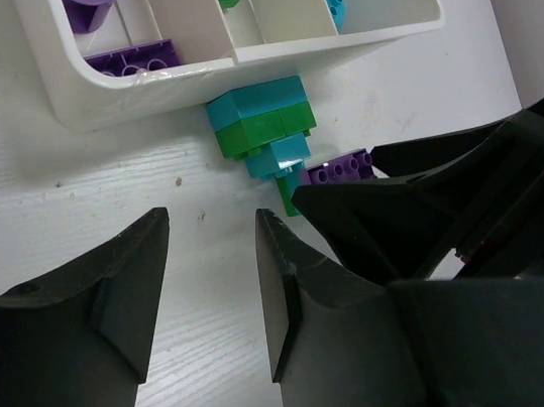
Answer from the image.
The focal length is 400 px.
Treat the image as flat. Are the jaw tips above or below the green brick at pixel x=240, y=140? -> Below.
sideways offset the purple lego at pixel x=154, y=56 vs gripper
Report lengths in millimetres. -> 39 millimetres left.
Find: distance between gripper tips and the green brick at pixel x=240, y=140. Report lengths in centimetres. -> About 10.6 centimetres.
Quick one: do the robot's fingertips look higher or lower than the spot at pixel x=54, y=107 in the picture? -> Lower.
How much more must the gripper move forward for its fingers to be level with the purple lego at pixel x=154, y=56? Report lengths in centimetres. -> About 11.8 centimetres.
